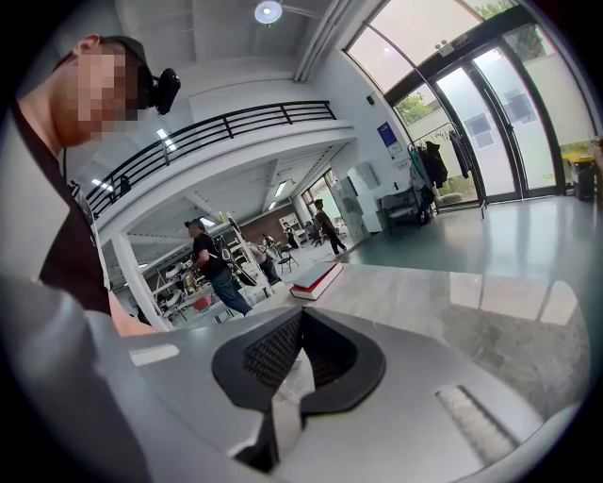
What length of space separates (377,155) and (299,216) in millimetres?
3442

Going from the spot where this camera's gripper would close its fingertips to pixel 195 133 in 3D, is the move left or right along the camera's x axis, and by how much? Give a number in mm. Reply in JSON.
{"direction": "left", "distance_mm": 2039}

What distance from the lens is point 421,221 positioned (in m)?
2.256

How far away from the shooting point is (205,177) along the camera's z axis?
183.8cm

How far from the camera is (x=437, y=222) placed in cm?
206.1

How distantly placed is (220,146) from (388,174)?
11.019ft

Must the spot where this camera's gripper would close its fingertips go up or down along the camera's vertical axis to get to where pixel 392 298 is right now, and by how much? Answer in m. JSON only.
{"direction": "down", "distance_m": 0.147}

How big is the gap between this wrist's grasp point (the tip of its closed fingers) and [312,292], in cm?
52.8

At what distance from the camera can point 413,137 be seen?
2095 millimetres

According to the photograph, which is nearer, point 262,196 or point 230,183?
point 230,183

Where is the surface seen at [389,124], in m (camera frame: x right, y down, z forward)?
(1.679, -2.240, 2.156)

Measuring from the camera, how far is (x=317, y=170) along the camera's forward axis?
4738 mm

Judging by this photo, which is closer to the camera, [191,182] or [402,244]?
[191,182]

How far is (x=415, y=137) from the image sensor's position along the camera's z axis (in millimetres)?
2066

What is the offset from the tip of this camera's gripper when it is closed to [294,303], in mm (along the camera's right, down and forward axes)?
(-47, 270, 550)

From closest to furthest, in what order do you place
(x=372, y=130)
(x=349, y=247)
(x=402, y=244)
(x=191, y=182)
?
1. (x=191, y=182)
2. (x=402, y=244)
3. (x=372, y=130)
4. (x=349, y=247)

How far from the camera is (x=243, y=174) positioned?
2.970m

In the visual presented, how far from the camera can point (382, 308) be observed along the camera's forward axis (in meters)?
0.385

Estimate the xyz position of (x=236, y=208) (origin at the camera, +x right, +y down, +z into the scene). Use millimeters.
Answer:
(-2341, -952, 4475)

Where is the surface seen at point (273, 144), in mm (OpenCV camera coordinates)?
(-558, -1622, 2217)

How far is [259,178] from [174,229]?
118.57 inches

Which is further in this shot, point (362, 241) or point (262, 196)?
point (262, 196)

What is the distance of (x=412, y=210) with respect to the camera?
2.255 m

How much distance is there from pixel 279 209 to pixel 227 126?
3284 mm

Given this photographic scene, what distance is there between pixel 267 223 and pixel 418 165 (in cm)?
460.9

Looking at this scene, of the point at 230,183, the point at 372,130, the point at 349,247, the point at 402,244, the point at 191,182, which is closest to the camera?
the point at 191,182

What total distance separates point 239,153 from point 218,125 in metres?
0.963
